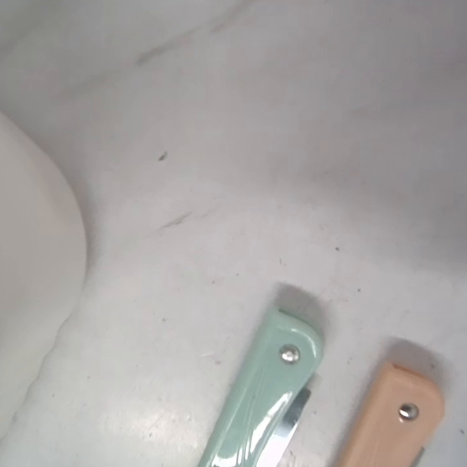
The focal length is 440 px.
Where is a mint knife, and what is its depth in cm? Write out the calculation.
Location: (248, 420)
Edges: (217, 419), (286, 448)
Size in the image = sqrt((286 - 217)^2 + (448 - 419)^2) = 75 px
Actual size: about 2.6 cm
Distance = focal length * actual size / size in the image = 440 * 2.6 / 75 = 15.3 cm
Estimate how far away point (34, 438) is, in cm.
19.9
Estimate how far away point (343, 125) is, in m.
0.135
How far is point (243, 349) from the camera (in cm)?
16.0
